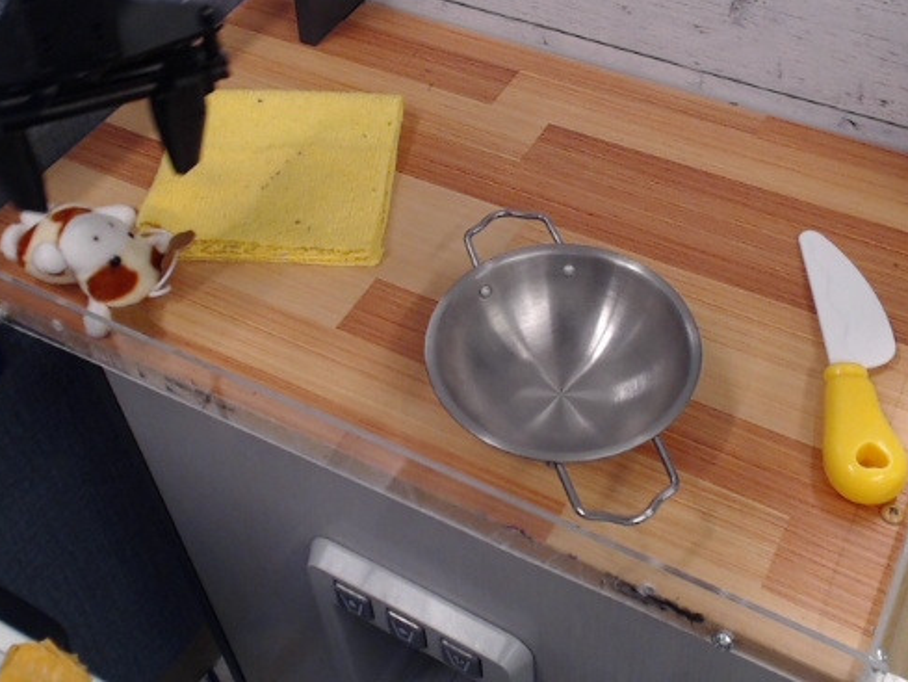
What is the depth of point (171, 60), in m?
0.40
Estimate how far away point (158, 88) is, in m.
0.41
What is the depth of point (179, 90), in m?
0.40
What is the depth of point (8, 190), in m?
0.40
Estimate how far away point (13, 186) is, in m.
0.40
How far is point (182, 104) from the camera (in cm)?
41.0
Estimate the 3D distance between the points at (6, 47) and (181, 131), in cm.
6.6
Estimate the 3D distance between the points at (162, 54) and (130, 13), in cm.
1.9
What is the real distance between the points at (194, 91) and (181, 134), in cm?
2.2
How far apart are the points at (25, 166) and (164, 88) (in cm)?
5.5
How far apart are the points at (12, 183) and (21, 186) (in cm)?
0.4
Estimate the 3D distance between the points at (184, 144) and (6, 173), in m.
0.06
